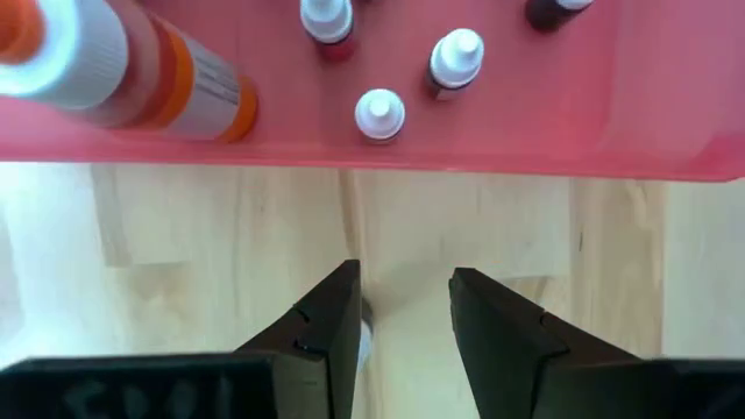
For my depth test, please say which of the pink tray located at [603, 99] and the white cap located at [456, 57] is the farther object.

The pink tray, I'd say.

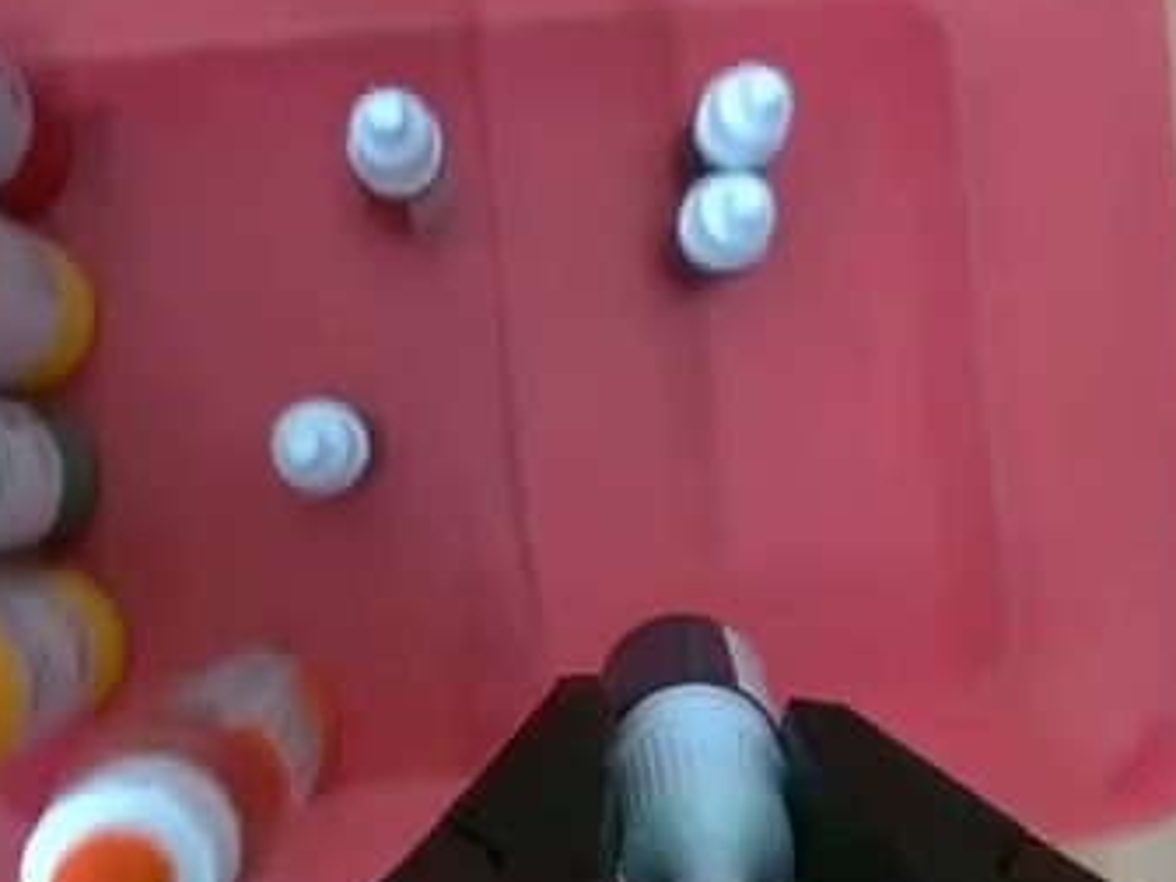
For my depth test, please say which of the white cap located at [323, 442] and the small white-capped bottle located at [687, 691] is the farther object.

The white cap, I'd say.

